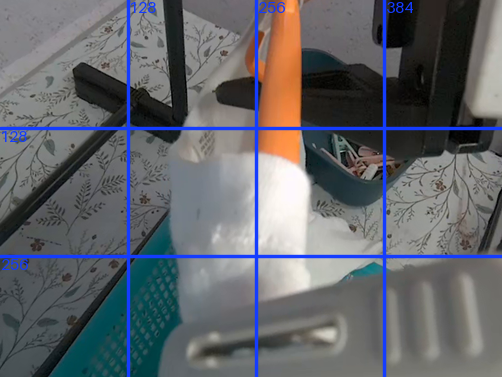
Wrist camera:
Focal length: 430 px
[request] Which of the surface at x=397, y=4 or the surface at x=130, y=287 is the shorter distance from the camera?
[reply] surface at x=397, y=4
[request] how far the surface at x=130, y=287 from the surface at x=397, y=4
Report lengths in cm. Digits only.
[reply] 30.7
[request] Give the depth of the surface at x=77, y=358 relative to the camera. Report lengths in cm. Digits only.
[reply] 34.7
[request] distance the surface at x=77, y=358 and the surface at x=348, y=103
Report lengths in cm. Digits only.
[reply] 30.4
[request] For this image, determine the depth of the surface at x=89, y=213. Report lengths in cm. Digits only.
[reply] 55.4
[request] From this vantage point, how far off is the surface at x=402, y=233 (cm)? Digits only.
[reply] 57.7
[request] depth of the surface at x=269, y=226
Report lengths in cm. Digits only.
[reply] 8.1
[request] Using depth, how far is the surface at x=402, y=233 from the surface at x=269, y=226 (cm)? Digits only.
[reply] 53.7
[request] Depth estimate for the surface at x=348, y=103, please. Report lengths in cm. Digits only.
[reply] 16.0
